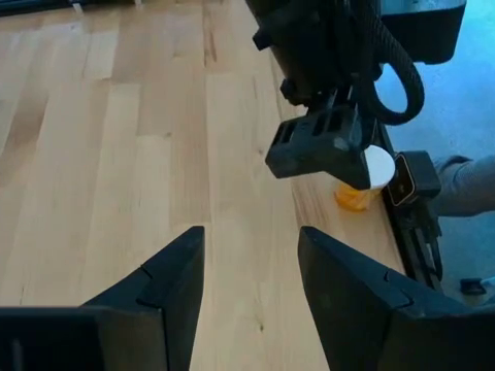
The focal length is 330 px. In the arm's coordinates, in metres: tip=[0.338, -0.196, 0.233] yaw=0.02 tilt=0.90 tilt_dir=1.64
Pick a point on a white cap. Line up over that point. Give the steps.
White cap: pixel (381, 166)
Spot straight below the gripper: (249, 341)
Offset right in the picture ≈ 0.130 m
Offset up in the picture ≈ 0.140 m
Picture right, in the arm's axes = (cos(yaw), sin(yaw)) = (cos(0.02), sin(0.02)) = (1.000, 0.020)
Picture up, in the arm's axes = (-sin(yaw), cos(yaw)) = (-0.020, 1.000)
Move = offset right × picture right + offset up × picture up = 0.130 × (1.000, 0.020) + 0.140 × (-0.020, 1.000) = (0.127, 0.143) m
Goal = tip + move = (0.338, -0.196) + (0.127, 0.143) = (0.465, -0.053) m
Length of the move = √(0.127² + 0.143²) = 0.191 m
Lined up before moving (within 0.02 m)? 0.191 ≥ 0.02, so no
